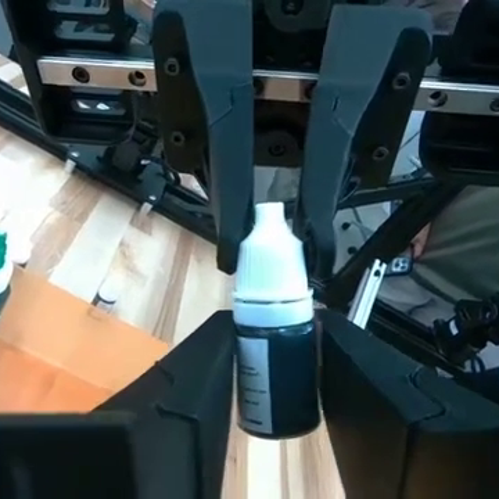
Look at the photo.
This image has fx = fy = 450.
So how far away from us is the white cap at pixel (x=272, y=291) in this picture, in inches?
~4 in
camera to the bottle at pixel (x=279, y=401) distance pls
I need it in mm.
~92 mm
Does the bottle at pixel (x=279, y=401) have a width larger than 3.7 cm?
No
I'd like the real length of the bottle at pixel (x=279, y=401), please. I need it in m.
~0.05 m
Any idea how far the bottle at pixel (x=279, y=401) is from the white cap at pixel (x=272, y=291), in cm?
~2 cm
